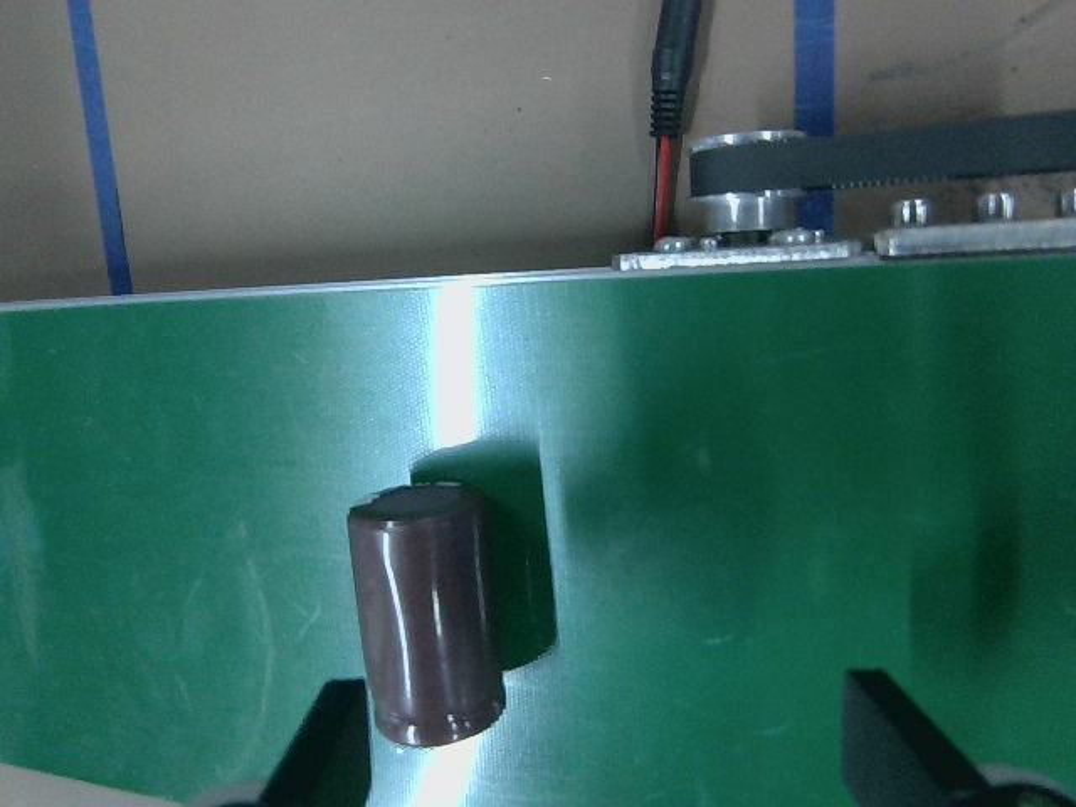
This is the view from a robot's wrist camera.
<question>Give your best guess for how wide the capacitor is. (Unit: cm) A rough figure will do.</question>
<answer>Approx. 3 centimeters</answer>
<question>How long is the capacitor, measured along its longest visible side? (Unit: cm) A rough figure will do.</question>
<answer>Approx. 6 centimeters</answer>
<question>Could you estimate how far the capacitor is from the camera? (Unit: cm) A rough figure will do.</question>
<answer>Approx. 17 centimeters</answer>
